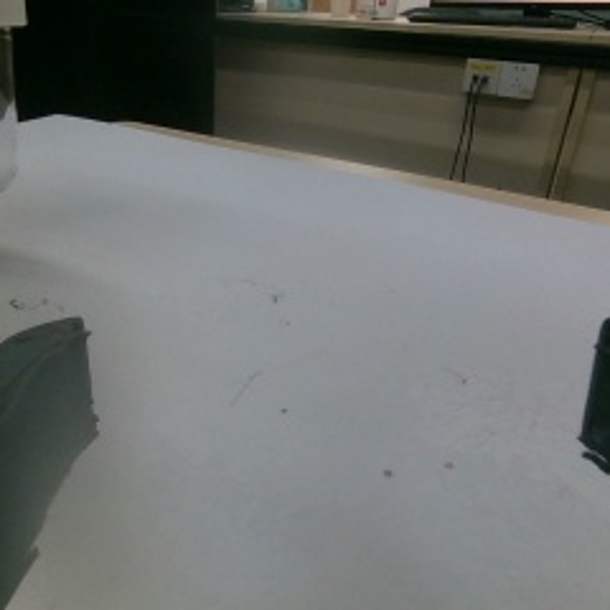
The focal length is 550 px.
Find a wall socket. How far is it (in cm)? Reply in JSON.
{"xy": [509, 80], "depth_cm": 133.4}
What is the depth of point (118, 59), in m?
1.13
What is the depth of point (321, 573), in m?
0.15
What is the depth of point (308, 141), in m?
1.64
